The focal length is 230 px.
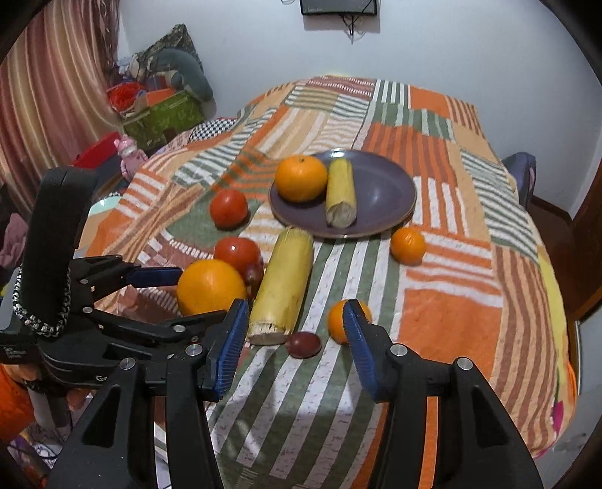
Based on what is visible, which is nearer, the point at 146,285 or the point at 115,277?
the point at 115,277

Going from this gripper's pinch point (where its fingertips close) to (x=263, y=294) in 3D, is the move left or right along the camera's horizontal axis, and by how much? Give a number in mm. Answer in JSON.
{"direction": "left", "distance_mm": 25}

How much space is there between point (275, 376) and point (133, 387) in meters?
0.114

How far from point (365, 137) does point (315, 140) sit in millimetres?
98

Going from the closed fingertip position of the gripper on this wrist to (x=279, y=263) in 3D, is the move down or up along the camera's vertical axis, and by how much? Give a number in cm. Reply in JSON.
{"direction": "up", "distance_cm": 2.5}

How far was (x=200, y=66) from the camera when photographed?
3.686ft

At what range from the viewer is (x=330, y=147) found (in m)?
0.385

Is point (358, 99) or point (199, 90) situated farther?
point (199, 90)

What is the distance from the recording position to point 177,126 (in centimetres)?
124.7

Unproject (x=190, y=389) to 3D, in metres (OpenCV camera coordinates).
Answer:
(-0.031, 0.042, 0.055)

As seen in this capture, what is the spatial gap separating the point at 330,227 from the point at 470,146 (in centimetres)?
43.5

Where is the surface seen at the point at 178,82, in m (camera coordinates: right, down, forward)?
(-0.770, -1.113, 1.106)

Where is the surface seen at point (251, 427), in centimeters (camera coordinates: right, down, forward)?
(-2.8, 11.7, 11.8)

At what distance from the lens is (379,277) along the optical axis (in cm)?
20.0

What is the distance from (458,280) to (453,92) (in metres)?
1.344

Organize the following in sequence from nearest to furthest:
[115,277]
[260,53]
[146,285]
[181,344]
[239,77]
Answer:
[181,344] < [115,277] < [146,285] < [260,53] < [239,77]

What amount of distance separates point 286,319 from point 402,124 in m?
0.465

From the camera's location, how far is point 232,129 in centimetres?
56.9

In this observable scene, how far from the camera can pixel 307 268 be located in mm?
203

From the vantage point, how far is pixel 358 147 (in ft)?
1.231

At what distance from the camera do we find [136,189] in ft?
1.164

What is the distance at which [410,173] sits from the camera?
0.313m

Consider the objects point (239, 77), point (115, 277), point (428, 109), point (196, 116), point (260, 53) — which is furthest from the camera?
point (196, 116)

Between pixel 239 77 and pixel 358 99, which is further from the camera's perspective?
pixel 239 77

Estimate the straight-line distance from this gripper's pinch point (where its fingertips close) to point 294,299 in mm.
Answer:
49

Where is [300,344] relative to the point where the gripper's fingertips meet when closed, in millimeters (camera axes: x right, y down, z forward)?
(3, 32, 28)

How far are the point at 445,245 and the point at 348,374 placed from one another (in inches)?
6.95
